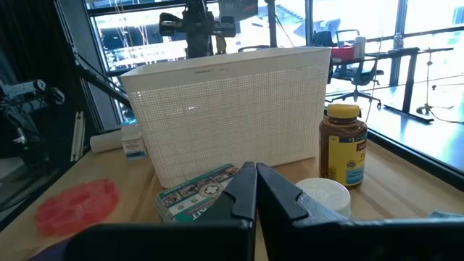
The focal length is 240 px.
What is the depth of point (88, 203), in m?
0.403
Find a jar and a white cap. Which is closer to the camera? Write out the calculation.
Jar: at (342, 129), depth ≈ 35.2 cm
White cap: at (324, 189), depth ≈ 20.9 cm
Comparison: 20.9 < 35.2
Answer: white cap
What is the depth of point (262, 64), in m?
0.390
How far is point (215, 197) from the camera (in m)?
0.321
